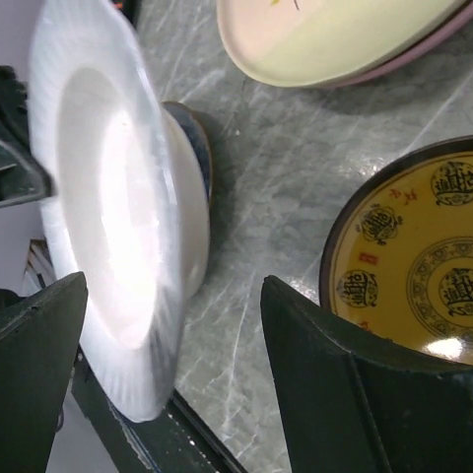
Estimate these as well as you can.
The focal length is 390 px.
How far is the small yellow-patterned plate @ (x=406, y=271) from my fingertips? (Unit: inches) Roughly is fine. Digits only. 6
